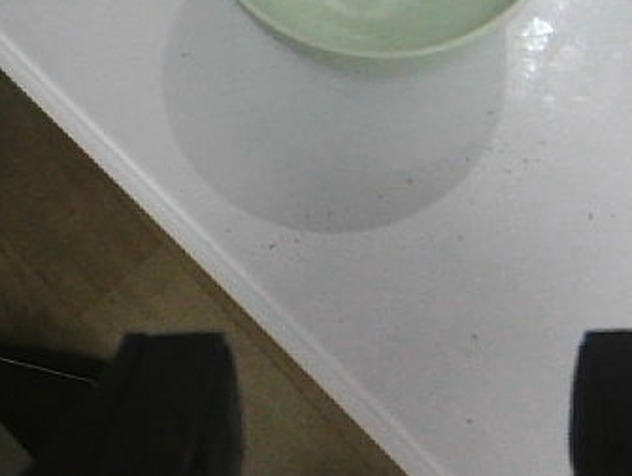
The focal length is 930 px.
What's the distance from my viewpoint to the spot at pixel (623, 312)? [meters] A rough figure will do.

0.34

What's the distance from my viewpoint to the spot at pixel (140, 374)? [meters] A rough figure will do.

0.10

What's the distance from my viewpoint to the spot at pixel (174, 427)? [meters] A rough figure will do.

0.09

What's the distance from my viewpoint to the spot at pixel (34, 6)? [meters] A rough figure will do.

0.38

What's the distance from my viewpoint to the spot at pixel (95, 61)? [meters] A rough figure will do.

0.37

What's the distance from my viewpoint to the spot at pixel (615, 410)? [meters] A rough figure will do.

0.10

